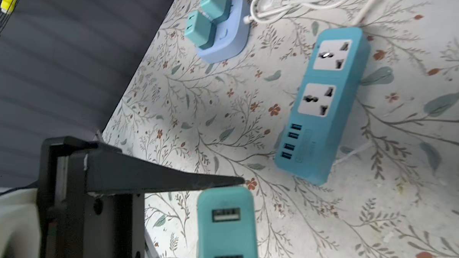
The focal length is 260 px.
Q: From the camera's view, which of the two is not the leftmost: the teal charger plug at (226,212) or the blue power strip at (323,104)?
A: The blue power strip.
Q: With x set to the blue power strip's center column, would img[:, :x] contain the teal charger plug's center?
A: Yes.
Q: If two balls were rolled at equal speed straight from the camera, one to the blue power strip and one to the teal charger plug, which object would be hit first, the blue power strip or the teal charger plug?
A: The teal charger plug.
Q: Moving straight at a fixed speed, which of the blue power strip or the teal charger plug would take the camera more seconds to touch?
A: The blue power strip.
